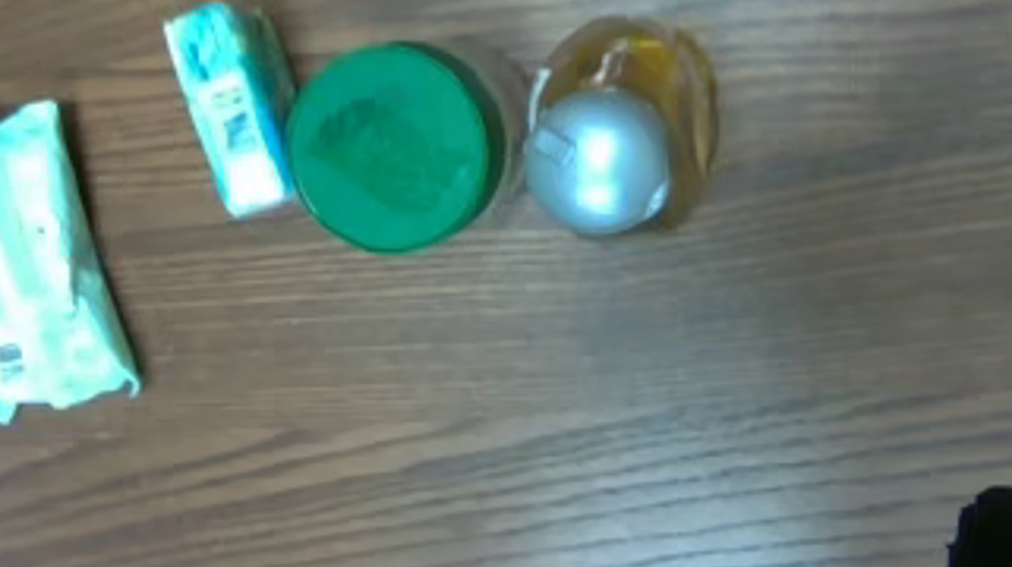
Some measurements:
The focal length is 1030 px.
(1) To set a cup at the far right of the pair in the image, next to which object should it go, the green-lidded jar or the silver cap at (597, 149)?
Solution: the silver cap
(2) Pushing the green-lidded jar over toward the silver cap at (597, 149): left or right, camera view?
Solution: right
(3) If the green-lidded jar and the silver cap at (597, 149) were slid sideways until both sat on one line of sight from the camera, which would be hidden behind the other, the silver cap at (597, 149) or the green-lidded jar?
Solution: the green-lidded jar
